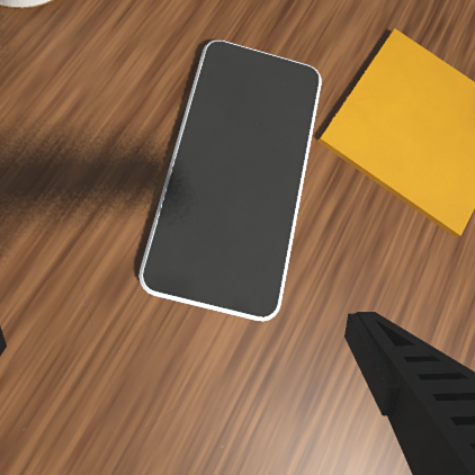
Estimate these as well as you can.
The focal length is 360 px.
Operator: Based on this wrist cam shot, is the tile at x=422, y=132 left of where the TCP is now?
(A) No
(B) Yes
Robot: A
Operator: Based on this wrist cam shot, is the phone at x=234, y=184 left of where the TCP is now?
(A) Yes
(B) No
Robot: B
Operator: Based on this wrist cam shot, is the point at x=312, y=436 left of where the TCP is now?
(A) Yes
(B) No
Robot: B
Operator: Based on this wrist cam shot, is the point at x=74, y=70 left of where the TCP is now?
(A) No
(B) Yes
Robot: B
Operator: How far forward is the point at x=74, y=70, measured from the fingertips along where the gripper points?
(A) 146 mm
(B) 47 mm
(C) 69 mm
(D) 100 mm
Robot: A
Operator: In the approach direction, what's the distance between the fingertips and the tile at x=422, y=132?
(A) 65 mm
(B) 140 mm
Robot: B
